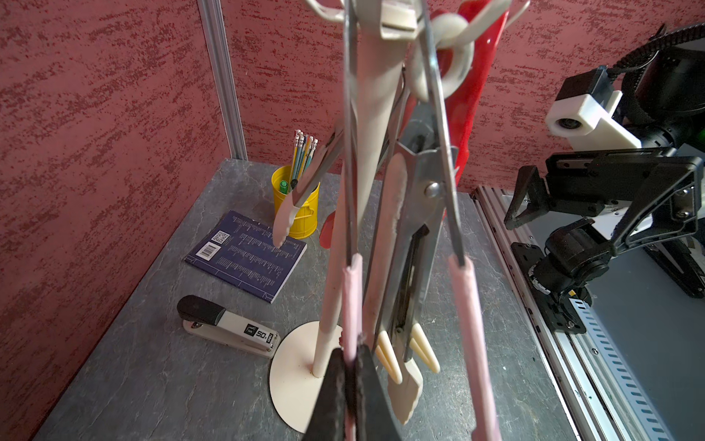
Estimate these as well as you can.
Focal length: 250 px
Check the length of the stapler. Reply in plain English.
Roughly 5.8 in.
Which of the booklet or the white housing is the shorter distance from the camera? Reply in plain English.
That would be the white housing.
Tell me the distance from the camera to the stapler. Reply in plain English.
The depth is 13.8 in.
